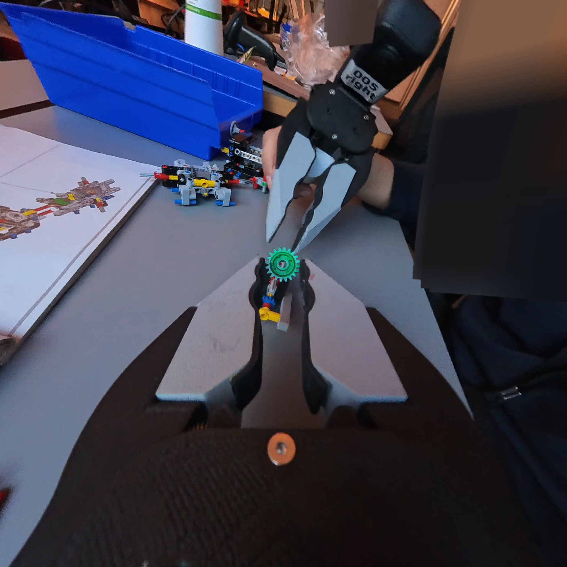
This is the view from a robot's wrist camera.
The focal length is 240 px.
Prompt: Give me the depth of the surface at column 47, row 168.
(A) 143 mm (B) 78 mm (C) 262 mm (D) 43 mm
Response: C

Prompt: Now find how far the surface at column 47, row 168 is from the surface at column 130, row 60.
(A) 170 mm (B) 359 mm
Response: A

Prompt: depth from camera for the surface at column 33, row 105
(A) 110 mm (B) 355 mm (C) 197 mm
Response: B

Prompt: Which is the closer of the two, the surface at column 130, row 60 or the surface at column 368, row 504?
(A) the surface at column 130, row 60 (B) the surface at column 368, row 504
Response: B

